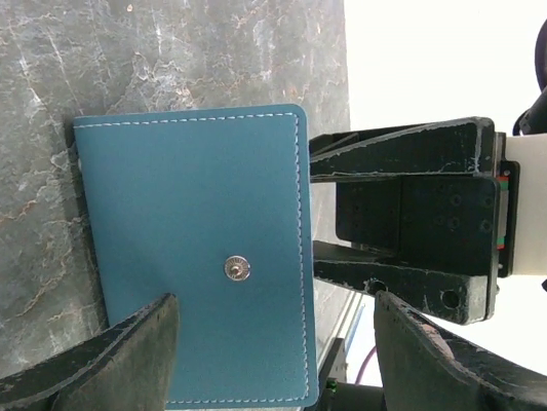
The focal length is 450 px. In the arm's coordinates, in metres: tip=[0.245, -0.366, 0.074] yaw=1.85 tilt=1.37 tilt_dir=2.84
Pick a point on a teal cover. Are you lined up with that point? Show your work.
Teal cover: at (195, 175)
Where the gripper would land, going straight down: (256, 303)
Error right in the image ≈ -0.017 m
Error up in the image ≈ 0.041 m
Image right, in the arm's axes = (cos(yaw), sin(yaw)) = (cos(1.85), sin(1.85)) = (-0.276, 0.961)
Image up, in the arm's axes = (-sin(yaw), cos(yaw)) = (-0.961, -0.276)
Move = error right · image right + error up · image up = -0.017 · (-0.276, 0.961) + 0.041 · (-0.961, -0.276) = (-0.035, -0.028) m
Goal = tip + move = (0.245, -0.366) + (-0.035, -0.028) = (0.210, -0.394) m
Distance to move = √((-0.035)² + (-0.028)²) = 0.045 m
Lined up (within 0.02 m)? 0.045 ≥ 0.02, so no
